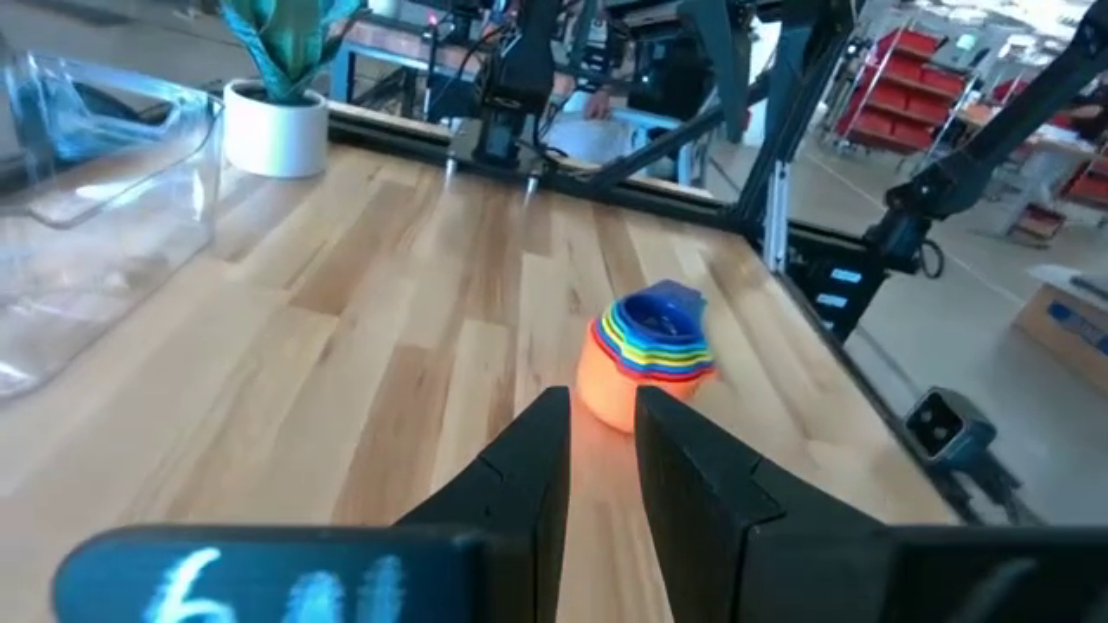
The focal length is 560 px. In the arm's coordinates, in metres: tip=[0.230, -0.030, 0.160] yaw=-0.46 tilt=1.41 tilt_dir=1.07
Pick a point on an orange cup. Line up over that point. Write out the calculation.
Orange cup: at (606, 383)
Where the gripper would land: below the picture
Error right in the picture ≈ 0.054 m
Error up in the picture ≈ 0.206 m
Picture right, in the arm's axes = (cos(yaw), sin(yaw)) = (cos(-0.46), sin(-0.46)) = (0.896, -0.444)
Picture up, in the arm's axes = (-sin(yaw), cos(yaw)) = (0.444, 0.896)
Move = error right × picture right + error up × picture up = 0.054 × (0.896, -0.444) + 0.206 × (0.444, 0.896) = (0.140, 0.161) m
Target = tip + move = (0.230, -0.030) + (0.140, 0.161) = (0.370, 0.131) m
Distance to move = √(0.140² + 0.161²) = 0.213 m
Lined up before moving (within 0.02 m)? 0.213 ≥ 0.02, so no
